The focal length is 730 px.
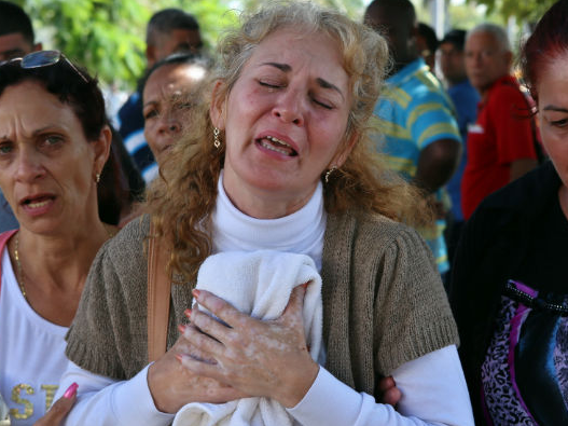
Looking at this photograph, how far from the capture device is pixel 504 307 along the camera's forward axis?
255 centimetres

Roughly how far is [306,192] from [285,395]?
65 centimetres

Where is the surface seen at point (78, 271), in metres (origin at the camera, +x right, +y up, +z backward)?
(-0.83, -0.23, -2.96)

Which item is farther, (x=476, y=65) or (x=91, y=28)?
(x=91, y=28)

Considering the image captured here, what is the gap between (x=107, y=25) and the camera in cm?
894

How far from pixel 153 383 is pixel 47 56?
1485 millimetres

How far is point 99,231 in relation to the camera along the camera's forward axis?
10.0 feet

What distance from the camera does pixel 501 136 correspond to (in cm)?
538

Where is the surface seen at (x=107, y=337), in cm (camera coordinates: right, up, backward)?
(-55, -39, -229)

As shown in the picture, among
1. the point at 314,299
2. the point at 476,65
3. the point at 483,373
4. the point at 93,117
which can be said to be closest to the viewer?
the point at 314,299

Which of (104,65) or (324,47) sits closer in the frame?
(324,47)

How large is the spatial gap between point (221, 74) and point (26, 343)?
1236mm

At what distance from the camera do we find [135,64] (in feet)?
30.6

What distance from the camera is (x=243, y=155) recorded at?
2173 millimetres

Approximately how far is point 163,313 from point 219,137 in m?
0.61

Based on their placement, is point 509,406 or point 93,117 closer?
point 509,406

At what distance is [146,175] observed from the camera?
14.5 feet

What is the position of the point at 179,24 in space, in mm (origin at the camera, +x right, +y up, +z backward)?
(-840, 1517, -5885)

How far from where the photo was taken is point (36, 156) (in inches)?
111

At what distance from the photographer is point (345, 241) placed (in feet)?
7.35

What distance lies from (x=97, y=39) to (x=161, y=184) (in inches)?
265

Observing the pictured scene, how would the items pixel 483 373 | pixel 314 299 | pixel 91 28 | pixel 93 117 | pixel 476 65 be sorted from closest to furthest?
pixel 314 299
pixel 483 373
pixel 93 117
pixel 476 65
pixel 91 28

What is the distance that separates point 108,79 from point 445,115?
19.8ft
